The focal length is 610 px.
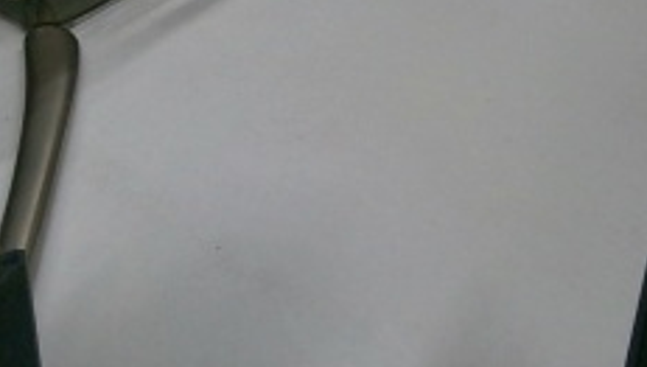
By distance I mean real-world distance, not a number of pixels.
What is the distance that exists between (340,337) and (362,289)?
0.053 feet

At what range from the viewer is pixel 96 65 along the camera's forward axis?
0.679ft

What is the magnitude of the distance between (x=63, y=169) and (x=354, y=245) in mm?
87

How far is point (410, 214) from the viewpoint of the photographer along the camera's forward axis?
0.180m

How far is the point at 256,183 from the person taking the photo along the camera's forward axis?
180 mm

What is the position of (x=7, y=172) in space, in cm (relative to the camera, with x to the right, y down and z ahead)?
(-9.2, -0.3, 17.0)

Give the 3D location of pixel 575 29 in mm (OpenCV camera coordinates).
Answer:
(103, -63, 265)

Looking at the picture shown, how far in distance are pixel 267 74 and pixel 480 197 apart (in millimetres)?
84

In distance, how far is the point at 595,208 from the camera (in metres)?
0.193

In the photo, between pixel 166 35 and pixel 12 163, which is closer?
pixel 12 163

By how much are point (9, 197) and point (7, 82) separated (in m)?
0.055

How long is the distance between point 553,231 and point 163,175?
0.380 feet

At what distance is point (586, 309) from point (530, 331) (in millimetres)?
19

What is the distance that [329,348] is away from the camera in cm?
14.6

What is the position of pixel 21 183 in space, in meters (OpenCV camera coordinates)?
(-0.083, 0.000, 0.161)

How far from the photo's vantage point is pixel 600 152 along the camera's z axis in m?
0.212

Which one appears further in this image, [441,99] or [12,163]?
[441,99]

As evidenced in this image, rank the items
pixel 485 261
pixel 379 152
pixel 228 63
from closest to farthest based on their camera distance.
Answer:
1. pixel 485 261
2. pixel 379 152
3. pixel 228 63

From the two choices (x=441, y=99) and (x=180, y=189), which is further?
(x=441, y=99)

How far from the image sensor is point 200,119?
19.6 cm

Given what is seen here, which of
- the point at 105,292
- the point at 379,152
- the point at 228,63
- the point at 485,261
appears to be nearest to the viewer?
the point at 105,292

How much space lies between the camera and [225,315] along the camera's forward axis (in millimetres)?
148

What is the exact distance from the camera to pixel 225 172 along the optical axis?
0.182 meters
